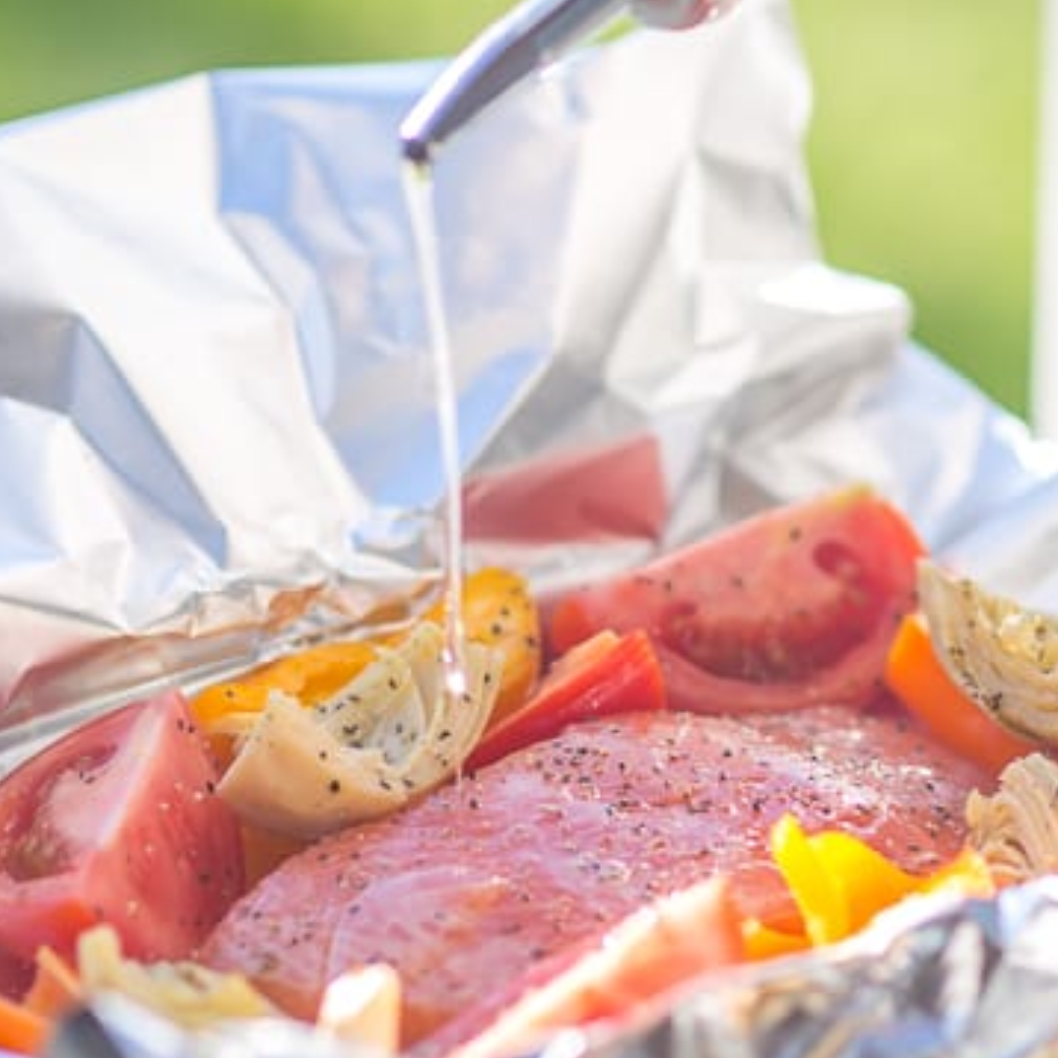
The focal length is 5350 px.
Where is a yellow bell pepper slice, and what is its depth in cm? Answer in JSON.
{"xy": [356, 651], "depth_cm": 86.2}
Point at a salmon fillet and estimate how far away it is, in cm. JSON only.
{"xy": [580, 852], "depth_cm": 78.0}
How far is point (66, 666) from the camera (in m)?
0.87
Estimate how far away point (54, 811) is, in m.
0.81
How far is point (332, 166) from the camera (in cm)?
94.8
